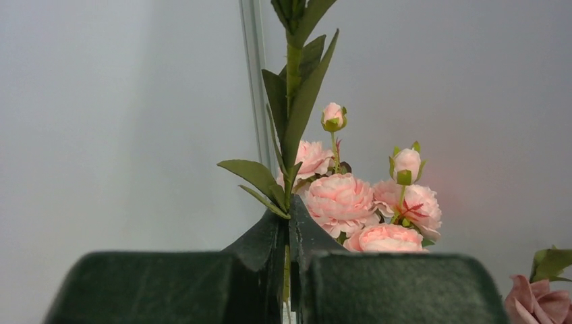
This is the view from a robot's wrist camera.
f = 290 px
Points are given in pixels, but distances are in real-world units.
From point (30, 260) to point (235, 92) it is 20.5in.
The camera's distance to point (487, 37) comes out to 8.6in.
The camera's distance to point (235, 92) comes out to 24.3in.
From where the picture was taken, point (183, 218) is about 27.1in away.
